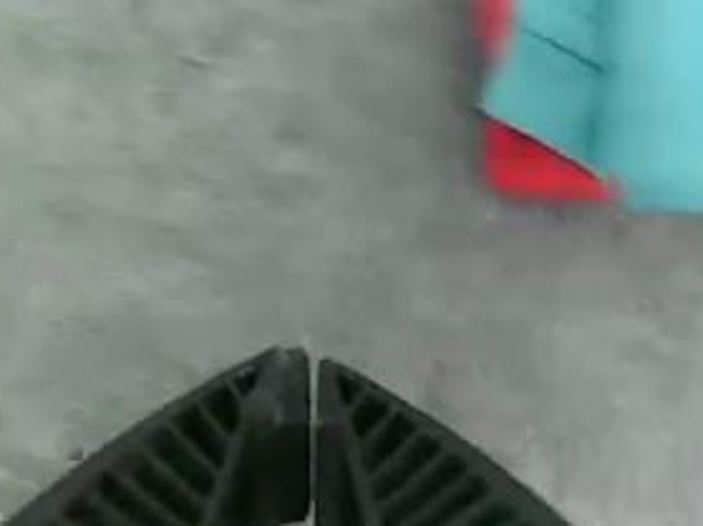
is the camera less than 13 inches away from the spot at column 568, row 114 Yes.
how far apart the spot at column 197, row 81 and the spot at column 527, row 320
Use inches. Round it. Just the number. 3
What depth does the camera see the spot at column 361, row 481 at? Use inches. Round it. Just the number. 4
